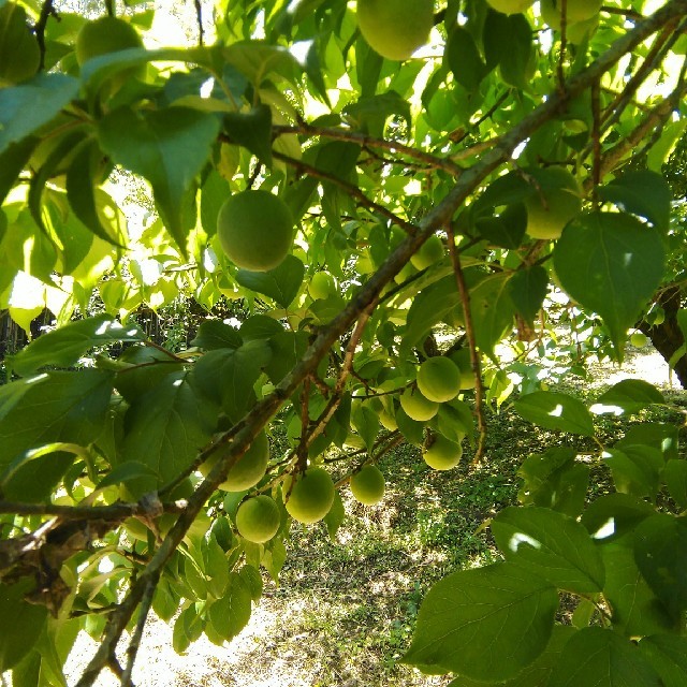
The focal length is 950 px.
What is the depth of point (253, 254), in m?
0.429
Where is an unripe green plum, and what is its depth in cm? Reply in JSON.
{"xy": [256, 230], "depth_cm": 42.3}
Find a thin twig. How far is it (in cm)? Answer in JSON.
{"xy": [472, 347], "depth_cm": 49.1}
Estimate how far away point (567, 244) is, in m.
0.389
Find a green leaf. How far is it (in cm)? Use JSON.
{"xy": [483, 623], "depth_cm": 38.2}
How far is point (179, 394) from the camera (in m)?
0.437
